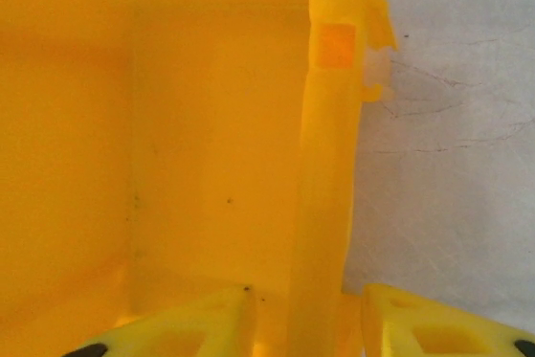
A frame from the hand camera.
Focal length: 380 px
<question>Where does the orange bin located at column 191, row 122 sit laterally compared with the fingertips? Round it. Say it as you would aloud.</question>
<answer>Left by five centimetres.</answer>
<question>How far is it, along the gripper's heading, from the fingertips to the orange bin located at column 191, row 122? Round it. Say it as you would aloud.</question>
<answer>Eight centimetres.</answer>
